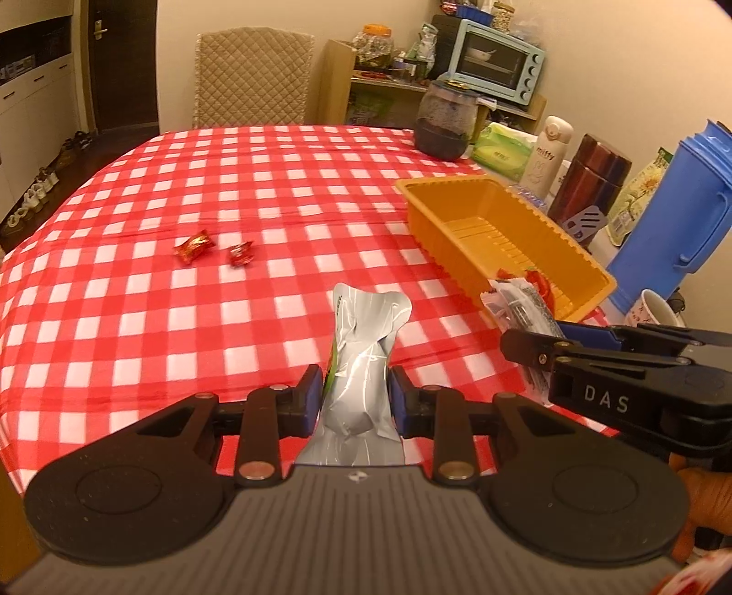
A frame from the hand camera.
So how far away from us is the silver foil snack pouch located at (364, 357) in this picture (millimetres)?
From the viewpoint of this photo, the silver foil snack pouch located at (364, 357) is 148 millimetres away.
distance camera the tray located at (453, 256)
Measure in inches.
The tray located at (453, 256) is at a depth of 14.8 inches.
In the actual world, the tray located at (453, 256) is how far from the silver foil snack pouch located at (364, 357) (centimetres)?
Measured point to point, the tray located at (453, 256) and the silver foil snack pouch located at (364, 357) are 25.9 centimetres apart.
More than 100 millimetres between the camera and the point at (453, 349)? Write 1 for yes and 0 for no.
1
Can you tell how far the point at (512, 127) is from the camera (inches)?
The camera sees the point at (512, 127) at a depth of 51.6 inches.
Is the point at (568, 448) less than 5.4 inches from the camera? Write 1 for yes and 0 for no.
1
